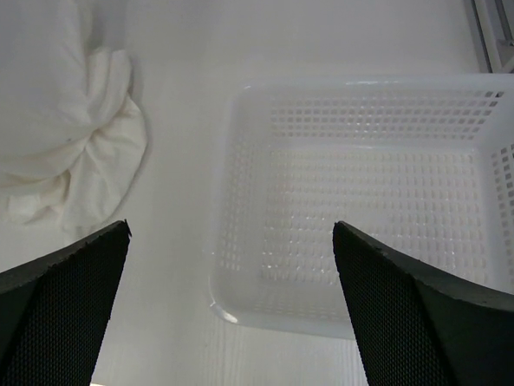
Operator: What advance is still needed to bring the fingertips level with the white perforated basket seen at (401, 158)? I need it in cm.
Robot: 22.2
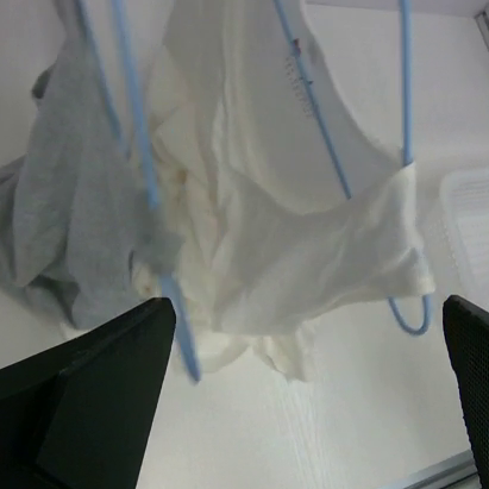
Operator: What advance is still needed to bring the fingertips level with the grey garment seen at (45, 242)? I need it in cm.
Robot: 18.9
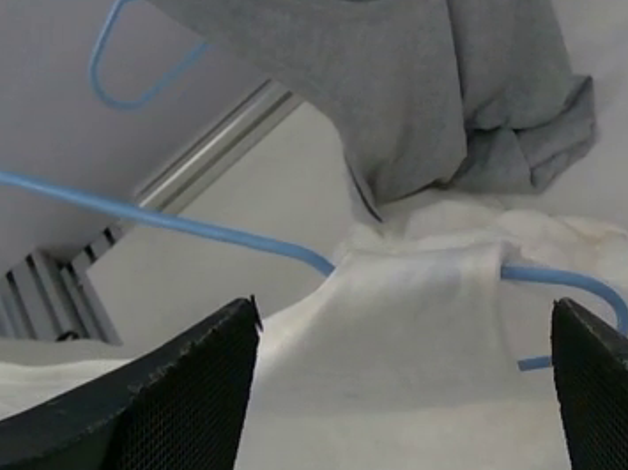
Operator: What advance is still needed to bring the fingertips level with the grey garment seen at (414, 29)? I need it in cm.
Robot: 32.8
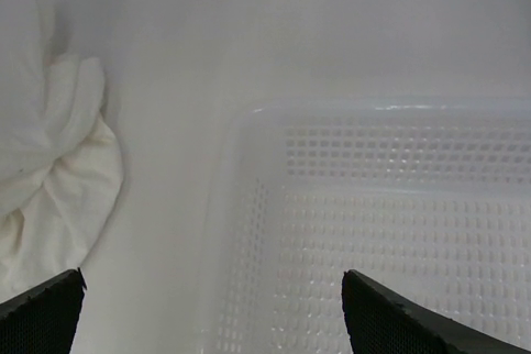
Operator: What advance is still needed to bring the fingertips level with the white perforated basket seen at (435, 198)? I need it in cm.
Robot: 20.4
